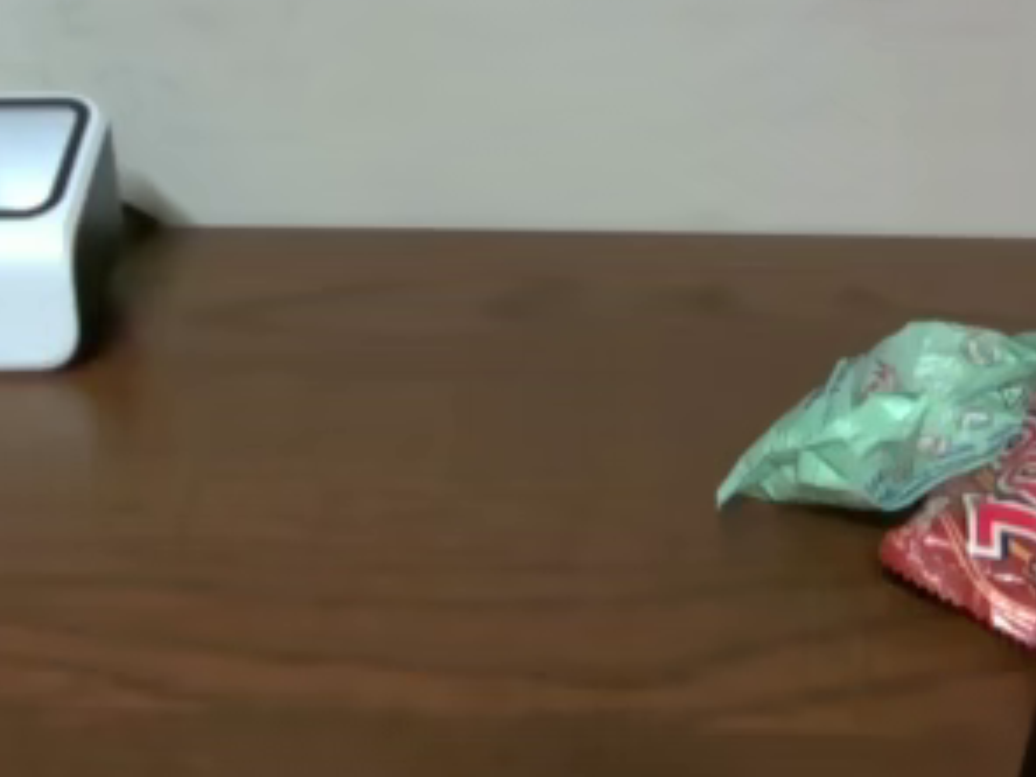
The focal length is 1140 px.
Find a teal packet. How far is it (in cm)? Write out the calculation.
Pixel: (911, 418)
Edges: (851, 358), (923, 495)
Span in pixels = √((923 - 851)² + (495 - 358)²) = 155 px
True span ≈ 5.3 cm
Depth = focal length · true span / span in pixels = 1140 · 5.3 / 155 = 39.0 cm
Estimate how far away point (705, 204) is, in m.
0.605
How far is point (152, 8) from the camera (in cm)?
57.2
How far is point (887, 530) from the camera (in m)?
0.391
